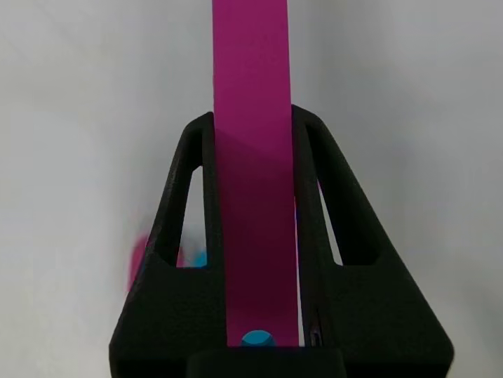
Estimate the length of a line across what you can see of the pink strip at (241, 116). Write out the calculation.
Actual size ≈ 2.1 cm
Edge pixels: (214, 118), (291, 115)
Size in pixels = sqrt((291 - 214)^2 + (118 - 115)^2) = 77 px
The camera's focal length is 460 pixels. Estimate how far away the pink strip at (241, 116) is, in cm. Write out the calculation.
Distance = focal length * actual size / size in pixels = 460 * 2.1 / 77 = 12.5 cm
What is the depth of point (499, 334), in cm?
16.6
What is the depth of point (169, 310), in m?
0.08
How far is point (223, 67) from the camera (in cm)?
12.4
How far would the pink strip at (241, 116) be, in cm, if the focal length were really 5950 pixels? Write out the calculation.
Distance = focal length * actual size / size in pixels = 5950 * 2.1 / 77 = 162.3 cm
